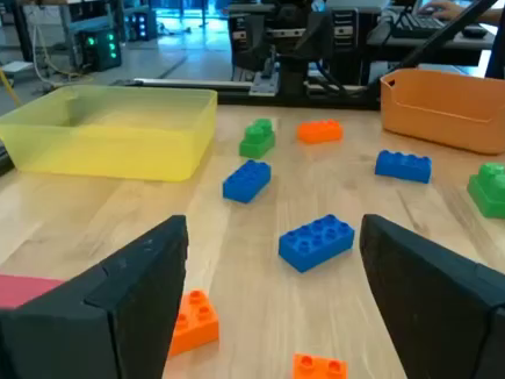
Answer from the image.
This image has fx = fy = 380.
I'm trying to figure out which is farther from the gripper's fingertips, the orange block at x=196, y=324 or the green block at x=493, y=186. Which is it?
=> green block
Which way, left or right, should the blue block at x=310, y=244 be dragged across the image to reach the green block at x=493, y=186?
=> right
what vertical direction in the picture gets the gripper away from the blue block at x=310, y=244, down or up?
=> up
